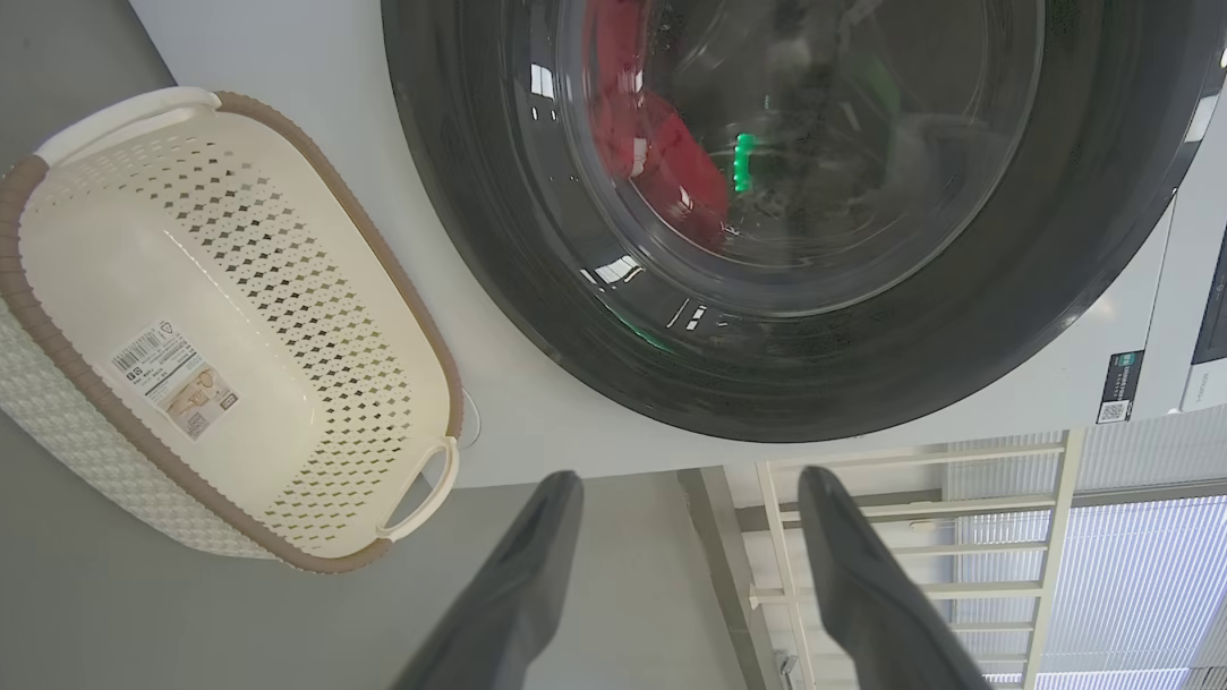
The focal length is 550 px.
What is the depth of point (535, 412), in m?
0.513
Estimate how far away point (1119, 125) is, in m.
0.282
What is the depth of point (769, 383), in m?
0.404
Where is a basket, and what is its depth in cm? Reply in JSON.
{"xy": [203, 341], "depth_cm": 41.1}
